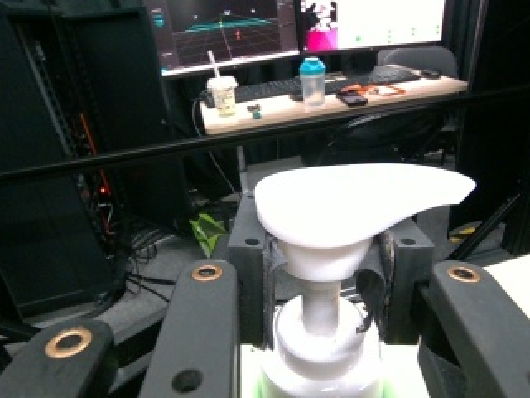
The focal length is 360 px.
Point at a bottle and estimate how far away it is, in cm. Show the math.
Location: (310, 67)
Edges: (313, 57), (313, 105)
Size in the image = 105 - 57 = 48 px
Actual size ~ 16.1 cm
Distance from the camera = focal length * actual size / size in the image = 360 * 16.1 / 48 = 120.8 cm
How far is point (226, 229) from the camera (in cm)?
141.7
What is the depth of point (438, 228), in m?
1.780
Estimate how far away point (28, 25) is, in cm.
124.6
